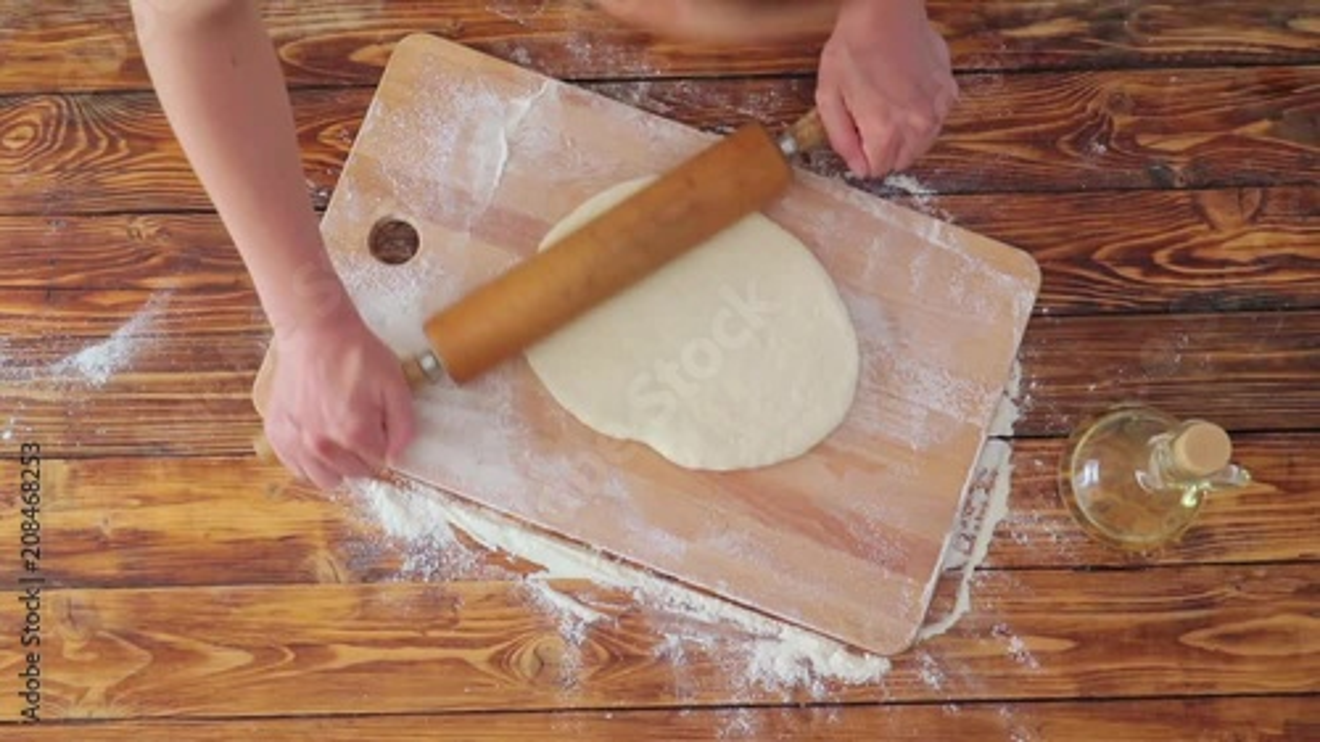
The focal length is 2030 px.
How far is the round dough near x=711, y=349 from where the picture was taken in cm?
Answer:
119.5 centimetres.
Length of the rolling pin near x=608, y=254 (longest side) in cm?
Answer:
37.3 centimetres.
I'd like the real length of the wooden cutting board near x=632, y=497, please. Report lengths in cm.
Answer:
41.4 centimetres.
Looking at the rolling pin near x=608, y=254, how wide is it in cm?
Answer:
4.1 centimetres.
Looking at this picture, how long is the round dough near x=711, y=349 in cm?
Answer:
19.2 centimetres.
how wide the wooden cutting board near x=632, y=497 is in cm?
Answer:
25.5 centimetres.
